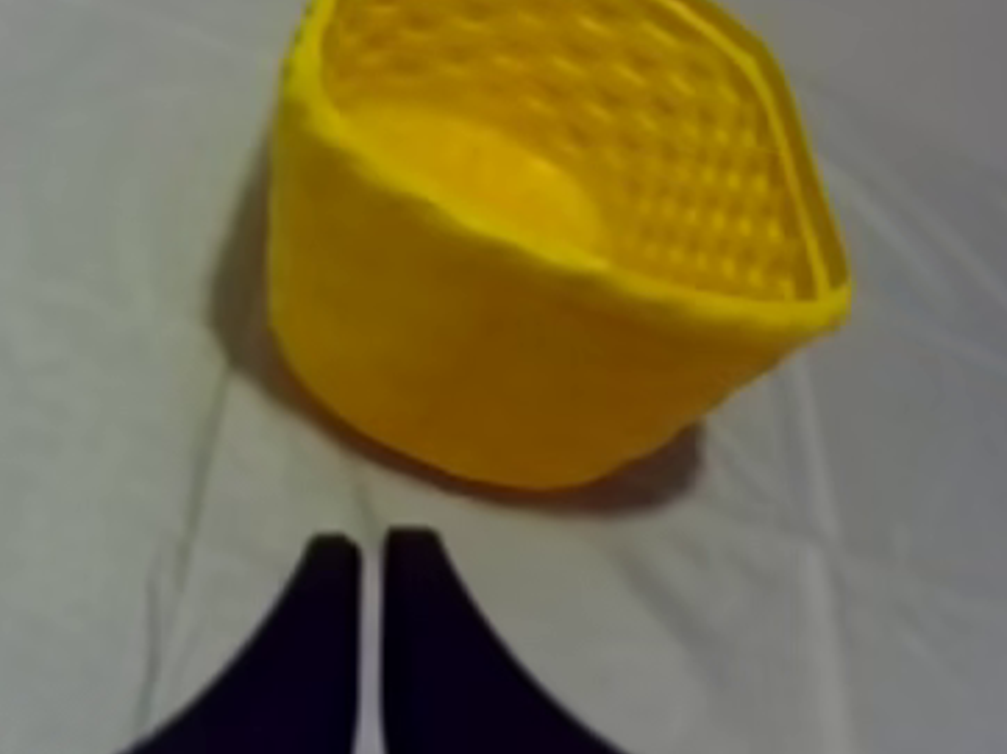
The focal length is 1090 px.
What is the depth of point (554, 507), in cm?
33.5
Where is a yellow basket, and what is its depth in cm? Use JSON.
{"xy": [554, 254], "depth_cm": 24.4}
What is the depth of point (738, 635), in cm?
32.5
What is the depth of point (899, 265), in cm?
52.9
